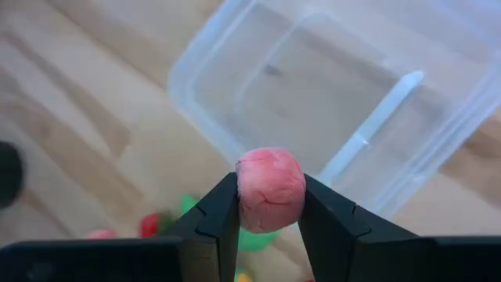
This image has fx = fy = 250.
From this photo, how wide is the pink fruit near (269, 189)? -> 24mm.
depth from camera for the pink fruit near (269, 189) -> 85mm.
